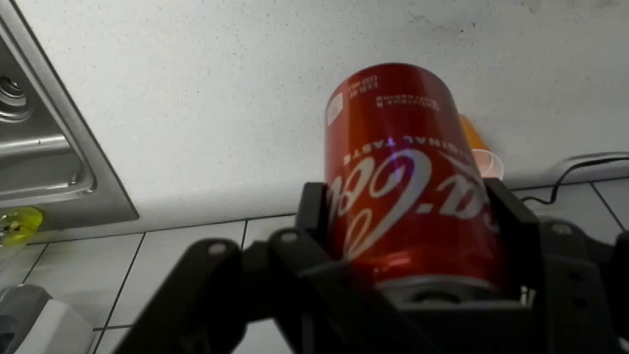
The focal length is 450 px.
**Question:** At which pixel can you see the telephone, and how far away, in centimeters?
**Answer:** The camera can't see the telephone from here.

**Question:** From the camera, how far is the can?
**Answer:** 15.2 centimeters

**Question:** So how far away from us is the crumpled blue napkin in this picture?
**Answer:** No crumpled blue napkin in view, so I can't say.

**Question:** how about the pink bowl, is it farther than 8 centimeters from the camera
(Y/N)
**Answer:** I don't see a pink bowl.

